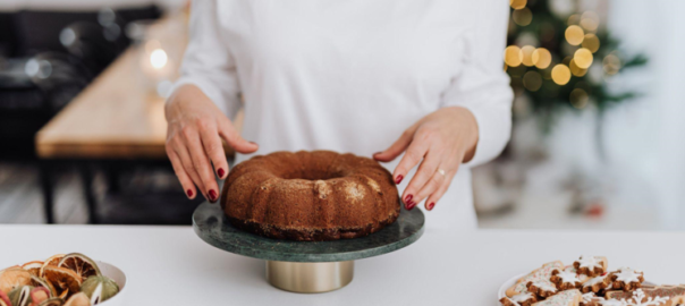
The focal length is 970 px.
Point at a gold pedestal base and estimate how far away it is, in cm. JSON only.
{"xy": [310, 275], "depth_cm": 128.7}
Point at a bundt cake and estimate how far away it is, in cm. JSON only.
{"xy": [310, 196], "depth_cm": 126.3}
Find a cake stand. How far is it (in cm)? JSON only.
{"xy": [306, 254], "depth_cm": 119.4}
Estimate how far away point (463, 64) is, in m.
1.65
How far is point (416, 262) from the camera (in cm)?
139.4
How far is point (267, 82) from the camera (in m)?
1.63
